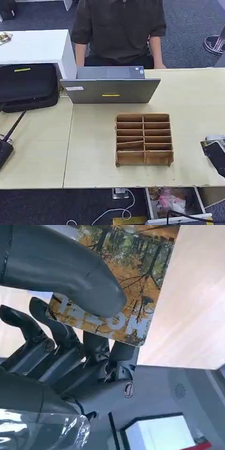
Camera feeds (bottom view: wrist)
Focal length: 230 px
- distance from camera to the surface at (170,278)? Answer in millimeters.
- 322 millimeters
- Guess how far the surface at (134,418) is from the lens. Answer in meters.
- 3.406 meters
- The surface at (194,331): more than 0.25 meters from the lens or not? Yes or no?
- yes
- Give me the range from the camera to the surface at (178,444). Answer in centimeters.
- 346.0 centimeters
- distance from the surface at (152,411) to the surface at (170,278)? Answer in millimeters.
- 3309 millimeters
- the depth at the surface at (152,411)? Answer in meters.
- 3.370 meters
